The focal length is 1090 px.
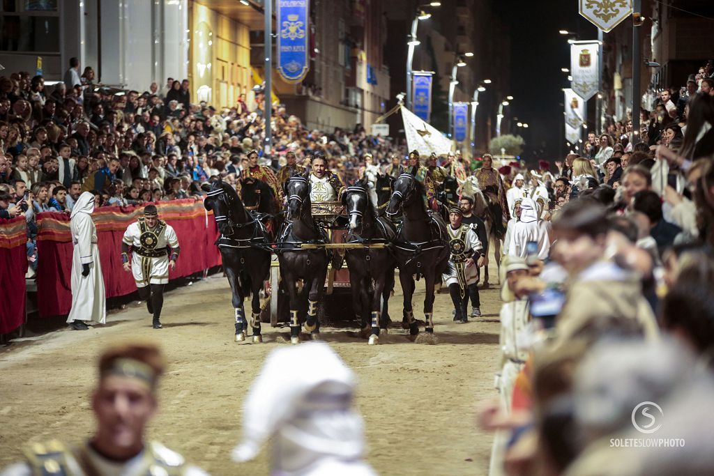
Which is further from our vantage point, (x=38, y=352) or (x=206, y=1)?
(x=206, y=1)

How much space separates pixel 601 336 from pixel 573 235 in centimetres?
157

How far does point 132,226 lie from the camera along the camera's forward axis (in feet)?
53.8

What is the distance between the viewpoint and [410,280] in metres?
14.8

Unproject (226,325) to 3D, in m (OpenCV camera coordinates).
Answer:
(-1.98, 1.33, 16.47)

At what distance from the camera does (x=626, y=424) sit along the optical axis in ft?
7.91

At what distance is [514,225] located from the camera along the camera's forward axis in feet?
51.5

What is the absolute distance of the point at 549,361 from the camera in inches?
104

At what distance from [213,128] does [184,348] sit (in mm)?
18289

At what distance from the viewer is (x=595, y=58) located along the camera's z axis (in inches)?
1521

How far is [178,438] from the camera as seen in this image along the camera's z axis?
29.6 feet

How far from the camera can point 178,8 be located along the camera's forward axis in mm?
35812

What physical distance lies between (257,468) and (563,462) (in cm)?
612

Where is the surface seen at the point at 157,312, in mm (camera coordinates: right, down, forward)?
(-2966, 1111, 16203)

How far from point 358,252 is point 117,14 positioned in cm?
2031

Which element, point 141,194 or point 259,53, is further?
point 259,53

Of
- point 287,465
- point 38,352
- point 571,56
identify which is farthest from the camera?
point 571,56

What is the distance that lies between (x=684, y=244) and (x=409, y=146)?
66.5 feet

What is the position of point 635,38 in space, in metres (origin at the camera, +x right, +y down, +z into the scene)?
(5.59, -4.00, 21.83)

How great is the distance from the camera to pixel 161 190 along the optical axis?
75.6 feet

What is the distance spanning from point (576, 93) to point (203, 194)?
15390 mm

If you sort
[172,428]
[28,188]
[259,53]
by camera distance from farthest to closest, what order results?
[259,53] > [28,188] > [172,428]

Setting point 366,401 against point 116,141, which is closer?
point 366,401
